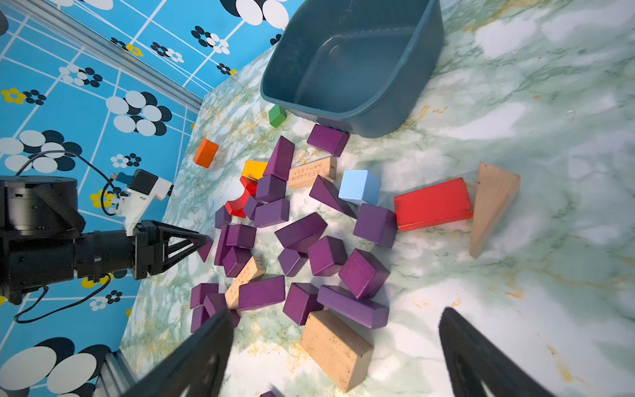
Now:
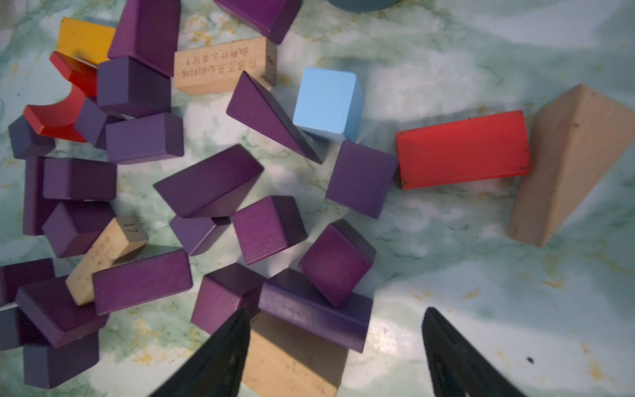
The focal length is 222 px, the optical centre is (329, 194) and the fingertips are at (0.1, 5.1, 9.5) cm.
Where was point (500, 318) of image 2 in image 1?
[480, 323]
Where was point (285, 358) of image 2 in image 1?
[329, 333]
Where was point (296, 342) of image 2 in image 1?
[335, 324]
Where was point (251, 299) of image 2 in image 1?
[314, 296]
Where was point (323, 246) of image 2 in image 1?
[351, 262]
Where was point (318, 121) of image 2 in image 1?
[350, 195]
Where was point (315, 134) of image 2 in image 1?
[351, 202]
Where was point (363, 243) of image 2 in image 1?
[378, 264]
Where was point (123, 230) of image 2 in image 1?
[255, 263]
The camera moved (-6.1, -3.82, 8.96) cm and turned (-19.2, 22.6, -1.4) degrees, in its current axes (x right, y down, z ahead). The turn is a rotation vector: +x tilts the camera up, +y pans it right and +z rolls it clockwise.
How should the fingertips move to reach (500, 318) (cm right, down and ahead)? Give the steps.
In image 1: (480, 323)
Lens distortion: small
Without the rotation = (480, 323) rotated by (19.2, -22.6, 1.4) degrees = (364, 227)
Parallax in x = 364 - 500 = -136 px
Pixels from centre = 364 - 329 = 35 px
Depth = (focal length × move right - pixels from centre × move ahead) / parallax = (222 × (-6.1) - 35 × 8.96) / (-136) = (-1354.2 - 313.6) / (-136) = -1667.8 / (-136) = 12.3 cm
Right of the camera ≈ 9.5 cm
Down from the camera ≈ 6.5 cm
Offset = (right, down, depth) - fingertips = (9.5, 6.5, 12.3) - (0.1, 5.1, 9.5) = (9.4, 1.4, 2.8) cm
Is that point where the fingertips would close? no
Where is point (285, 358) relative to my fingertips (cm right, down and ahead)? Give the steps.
In image 1: (329, 333)
Lens distortion: small
Without the rotation = (329, 333) rotated by (19.2, -22.6, 1.4) degrees = (240, 249)
Parallax in y = 249 - 358 = -109 px
Pixels from centre = 249 - 194 = 55 px
Depth = (focal length × move down - pixels from centre × move ahead) / parallax = (222 × (-3.82) - 55 × 8.96) / (-109) = (-848.04 - 492.8) / (-109) = -1340.84 / (-109) = 12.3 cm
Right of the camera ≈ -2.5 cm
Down from the camera ≈ 8.5 cm
Offset = (right, down, depth) - fingertips = (-2.5, 8.5, 12.3) - (0.1, 5.1, 9.5) = (-2.6, 3.4, 2.8) cm
Is that point where the fingertips would close? no
